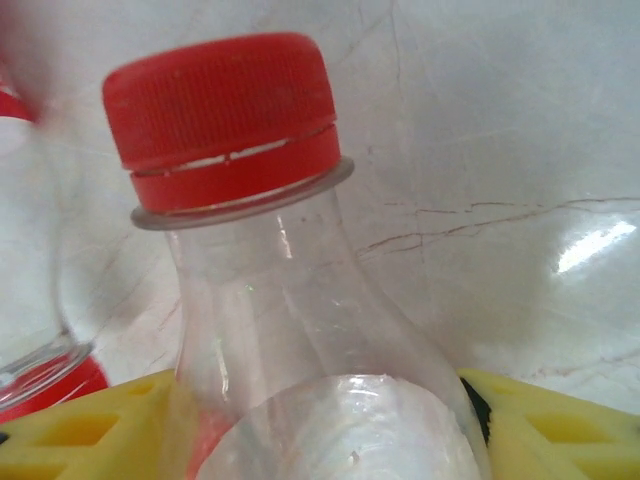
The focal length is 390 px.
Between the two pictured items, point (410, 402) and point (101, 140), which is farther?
point (101, 140)

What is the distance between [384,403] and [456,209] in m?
0.05

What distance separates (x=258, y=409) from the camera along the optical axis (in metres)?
0.07

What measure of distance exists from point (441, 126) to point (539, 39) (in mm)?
24

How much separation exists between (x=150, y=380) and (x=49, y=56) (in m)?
0.09

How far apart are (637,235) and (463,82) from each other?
0.05 meters

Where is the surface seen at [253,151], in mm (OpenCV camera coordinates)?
(-11, -15, 67)

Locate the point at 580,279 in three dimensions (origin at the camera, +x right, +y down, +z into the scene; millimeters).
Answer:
(61, 9, 90)

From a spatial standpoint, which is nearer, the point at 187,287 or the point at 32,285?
the point at 187,287

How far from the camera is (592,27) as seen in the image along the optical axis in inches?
2.86

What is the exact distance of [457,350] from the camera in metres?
0.11

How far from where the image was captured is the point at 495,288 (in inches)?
3.80

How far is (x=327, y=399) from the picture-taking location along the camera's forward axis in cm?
6.8

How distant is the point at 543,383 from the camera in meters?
0.10

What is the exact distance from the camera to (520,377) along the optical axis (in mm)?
104

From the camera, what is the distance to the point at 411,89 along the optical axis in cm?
8.6

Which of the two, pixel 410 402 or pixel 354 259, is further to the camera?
pixel 354 259

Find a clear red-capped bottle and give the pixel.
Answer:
(269, 299)
